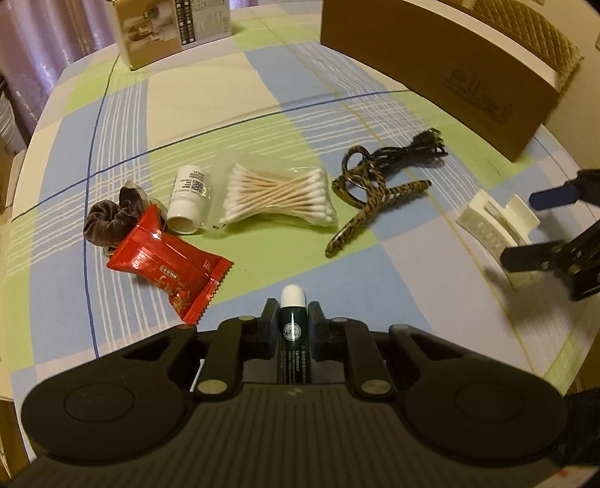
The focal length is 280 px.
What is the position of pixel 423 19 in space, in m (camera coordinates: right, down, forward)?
(0.150, -0.258, 0.226)

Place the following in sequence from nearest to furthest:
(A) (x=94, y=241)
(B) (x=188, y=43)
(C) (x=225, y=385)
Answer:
(C) (x=225, y=385) → (A) (x=94, y=241) → (B) (x=188, y=43)

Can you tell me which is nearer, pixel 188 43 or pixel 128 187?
pixel 128 187

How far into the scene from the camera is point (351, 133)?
0.26 meters

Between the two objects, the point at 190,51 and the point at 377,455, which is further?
the point at 190,51

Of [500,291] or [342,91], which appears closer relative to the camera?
[500,291]

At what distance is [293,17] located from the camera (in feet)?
1.44

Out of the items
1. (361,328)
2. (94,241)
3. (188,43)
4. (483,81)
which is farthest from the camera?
(188,43)

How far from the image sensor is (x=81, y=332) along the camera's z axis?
154 millimetres

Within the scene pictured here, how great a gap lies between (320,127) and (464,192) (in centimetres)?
15.6

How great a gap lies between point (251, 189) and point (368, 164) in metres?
0.09

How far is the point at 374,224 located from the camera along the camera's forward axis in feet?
0.68

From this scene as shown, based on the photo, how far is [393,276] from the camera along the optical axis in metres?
0.19

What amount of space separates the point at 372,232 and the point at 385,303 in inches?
2.17

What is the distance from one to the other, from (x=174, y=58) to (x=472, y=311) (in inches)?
19.40

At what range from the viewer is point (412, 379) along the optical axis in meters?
0.07

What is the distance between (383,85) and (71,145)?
40.8 cm

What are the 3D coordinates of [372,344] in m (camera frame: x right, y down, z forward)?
(0.024, 0.033, 0.081)

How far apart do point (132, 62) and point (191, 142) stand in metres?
0.24

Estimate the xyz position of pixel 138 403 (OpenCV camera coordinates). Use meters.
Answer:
(-0.036, 0.037, 0.048)

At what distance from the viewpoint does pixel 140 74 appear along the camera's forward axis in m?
0.32

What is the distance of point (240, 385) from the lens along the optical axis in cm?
6.2

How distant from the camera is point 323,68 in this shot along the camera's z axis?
32.5 cm
